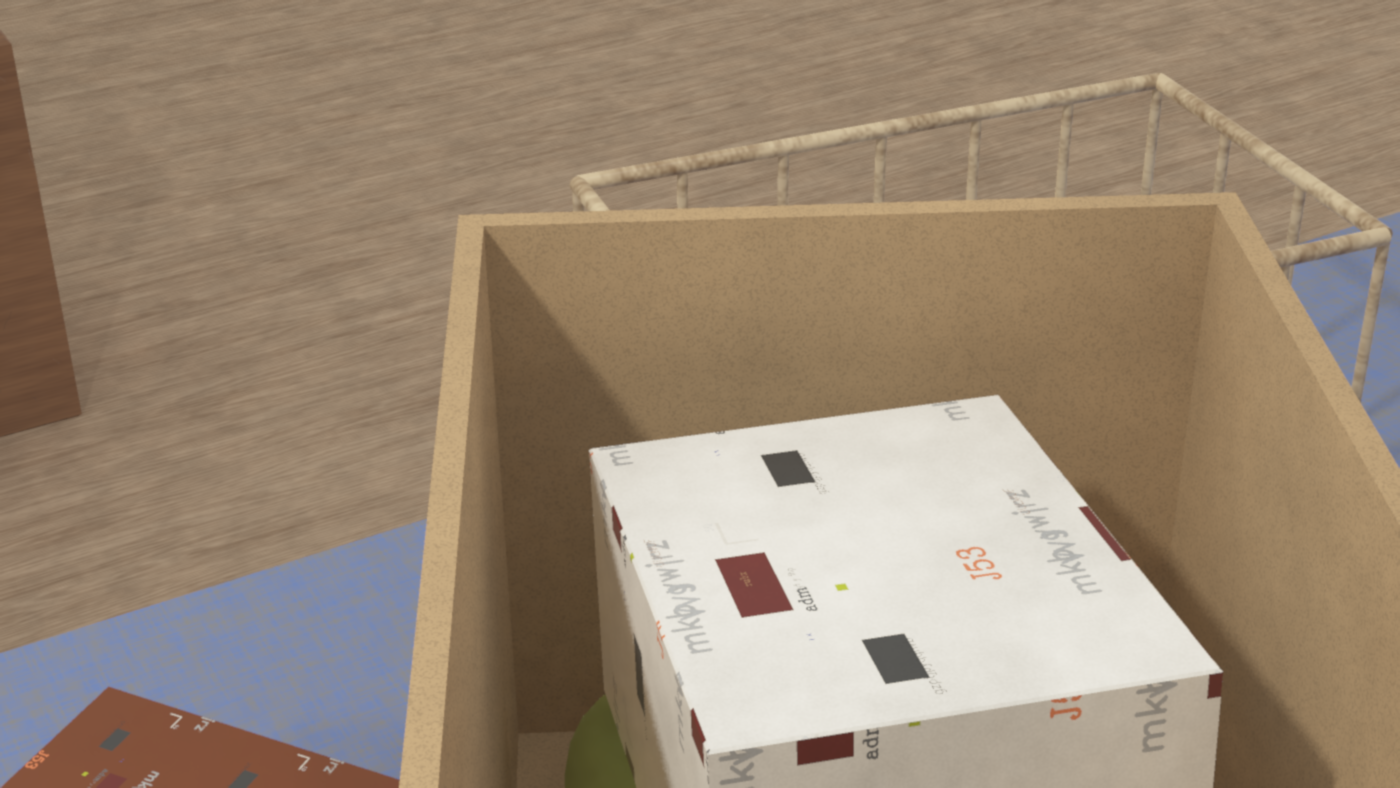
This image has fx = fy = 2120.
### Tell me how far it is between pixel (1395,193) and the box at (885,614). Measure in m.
About 2.67 m apart.

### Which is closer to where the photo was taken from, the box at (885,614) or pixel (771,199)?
The box at (885,614) is nearer.

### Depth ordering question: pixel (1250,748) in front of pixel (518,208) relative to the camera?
Yep.

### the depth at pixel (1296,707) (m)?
About 0.64 m.

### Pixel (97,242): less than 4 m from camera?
Yep.

